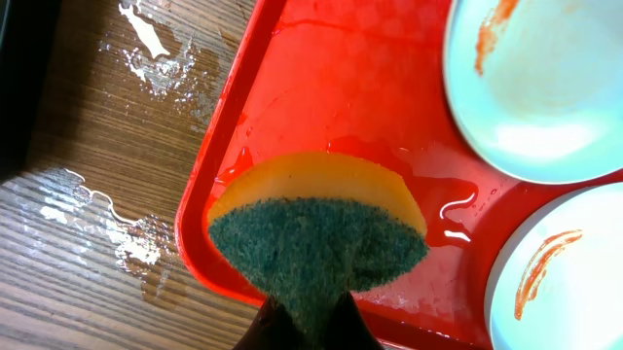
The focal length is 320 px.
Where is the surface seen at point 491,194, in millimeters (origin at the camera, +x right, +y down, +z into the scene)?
(134, 14, 234)

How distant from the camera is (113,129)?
0.645 feet

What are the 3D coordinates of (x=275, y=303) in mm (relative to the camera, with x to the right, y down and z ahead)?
(-8, 29, 71)

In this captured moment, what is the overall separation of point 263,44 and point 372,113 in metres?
0.082

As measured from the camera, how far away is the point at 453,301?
0.253 metres

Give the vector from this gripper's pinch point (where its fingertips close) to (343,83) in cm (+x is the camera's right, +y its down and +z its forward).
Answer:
(2.1, -9.4, 11.0)

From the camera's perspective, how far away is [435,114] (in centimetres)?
21.6

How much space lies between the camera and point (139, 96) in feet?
0.637

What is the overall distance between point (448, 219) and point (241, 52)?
18.4 cm

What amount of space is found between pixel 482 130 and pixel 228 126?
0.169 meters

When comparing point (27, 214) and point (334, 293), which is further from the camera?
point (27, 214)

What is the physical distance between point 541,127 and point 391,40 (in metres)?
0.126

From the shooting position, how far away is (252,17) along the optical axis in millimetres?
181

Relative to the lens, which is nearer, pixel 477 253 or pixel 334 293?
pixel 334 293

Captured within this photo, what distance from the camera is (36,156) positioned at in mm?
195

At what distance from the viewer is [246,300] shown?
0.727 ft

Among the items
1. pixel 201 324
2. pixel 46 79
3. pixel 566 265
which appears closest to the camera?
pixel 46 79

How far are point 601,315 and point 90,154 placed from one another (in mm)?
420

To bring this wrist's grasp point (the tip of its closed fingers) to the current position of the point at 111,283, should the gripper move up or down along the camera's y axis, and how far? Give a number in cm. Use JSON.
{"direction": "down", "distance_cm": 4.2}

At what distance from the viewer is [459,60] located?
204 millimetres

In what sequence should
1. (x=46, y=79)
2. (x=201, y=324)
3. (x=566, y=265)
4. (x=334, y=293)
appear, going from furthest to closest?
(x=566, y=265), (x=201, y=324), (x=46, y=79), (x=334, y=293)

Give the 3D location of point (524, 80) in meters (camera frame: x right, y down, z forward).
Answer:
(0.144, -0.065, 0.212)

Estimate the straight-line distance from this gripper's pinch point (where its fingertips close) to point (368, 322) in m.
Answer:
0.173

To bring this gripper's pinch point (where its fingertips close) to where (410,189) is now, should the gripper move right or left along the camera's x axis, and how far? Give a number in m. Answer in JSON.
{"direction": "right", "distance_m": 0.071}

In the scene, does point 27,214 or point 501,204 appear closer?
point 27,214

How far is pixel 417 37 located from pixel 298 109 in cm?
9.0

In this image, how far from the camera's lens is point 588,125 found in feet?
0.742
